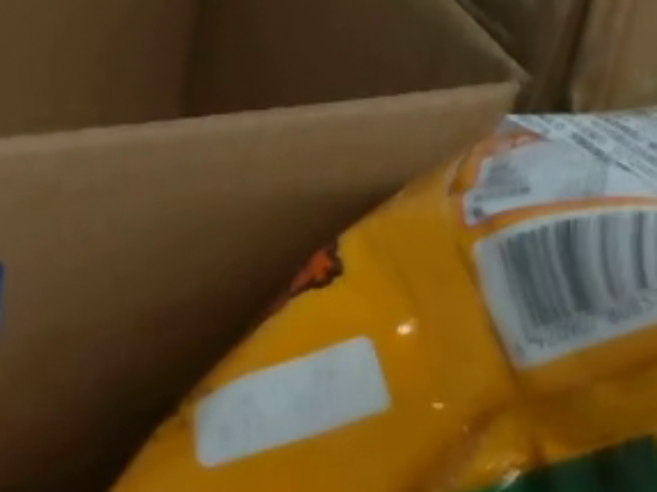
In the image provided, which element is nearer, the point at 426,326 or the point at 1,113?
the point at 426,326

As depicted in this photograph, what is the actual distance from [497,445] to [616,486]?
23 millimetres

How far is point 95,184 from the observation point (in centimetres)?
30.9

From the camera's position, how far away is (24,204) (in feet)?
0.999

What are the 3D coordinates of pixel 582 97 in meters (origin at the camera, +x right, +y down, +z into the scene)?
(0.075, -0.044, 0.408)

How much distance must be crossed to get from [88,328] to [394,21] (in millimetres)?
136

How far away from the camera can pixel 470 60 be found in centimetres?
37.3

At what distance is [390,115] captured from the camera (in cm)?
33.2

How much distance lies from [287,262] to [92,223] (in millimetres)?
56

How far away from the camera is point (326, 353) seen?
27.2 cm

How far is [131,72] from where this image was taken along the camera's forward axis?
1.763 feet

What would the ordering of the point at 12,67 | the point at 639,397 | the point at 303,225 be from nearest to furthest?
the point at 639,397 < the point at 303,225 < the point at 12,67

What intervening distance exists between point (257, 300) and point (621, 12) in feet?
0.451

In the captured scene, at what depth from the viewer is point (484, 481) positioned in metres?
0.251

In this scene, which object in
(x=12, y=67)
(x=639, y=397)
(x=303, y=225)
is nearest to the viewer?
(x=639, y=397)

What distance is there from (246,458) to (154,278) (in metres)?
0.083

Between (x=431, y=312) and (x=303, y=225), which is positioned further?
(x=303, y=225)

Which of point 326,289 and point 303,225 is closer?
point 326,289

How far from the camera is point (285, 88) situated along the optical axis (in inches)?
18.84

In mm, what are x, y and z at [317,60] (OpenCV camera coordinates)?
(-4, -61, 455)

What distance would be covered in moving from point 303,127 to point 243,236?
0.033 m

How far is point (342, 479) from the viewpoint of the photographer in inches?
10.23

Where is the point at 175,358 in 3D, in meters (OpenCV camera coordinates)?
(-0.040, 0.029, 0.359)
